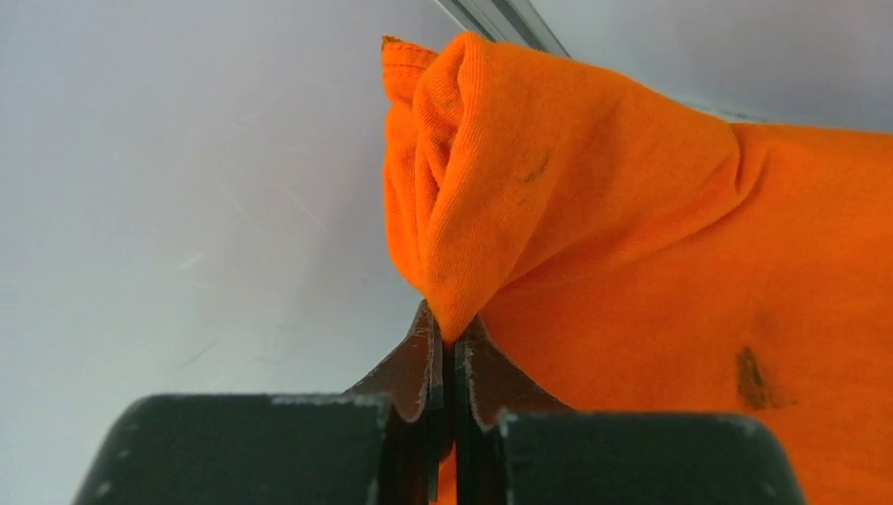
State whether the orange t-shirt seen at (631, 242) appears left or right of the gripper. Right.
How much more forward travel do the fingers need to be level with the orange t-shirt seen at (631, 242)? About 3.3 cm.
